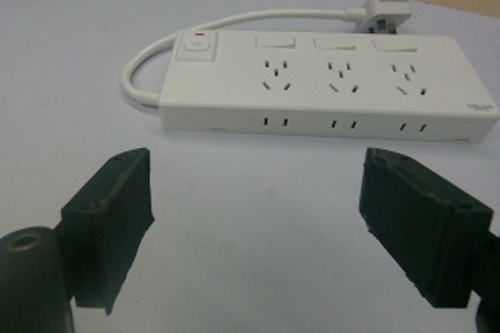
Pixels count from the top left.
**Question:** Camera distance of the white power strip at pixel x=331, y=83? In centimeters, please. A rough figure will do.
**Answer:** Its depth is about 22 centimeters.

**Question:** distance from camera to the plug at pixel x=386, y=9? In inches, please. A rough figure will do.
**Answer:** Around 10 inches.

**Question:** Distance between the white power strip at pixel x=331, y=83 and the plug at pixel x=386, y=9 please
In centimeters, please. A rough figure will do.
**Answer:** Estimated: 10 centimeters.

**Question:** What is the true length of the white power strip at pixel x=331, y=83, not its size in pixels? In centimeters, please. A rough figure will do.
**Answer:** Estimated 25 centimeters.

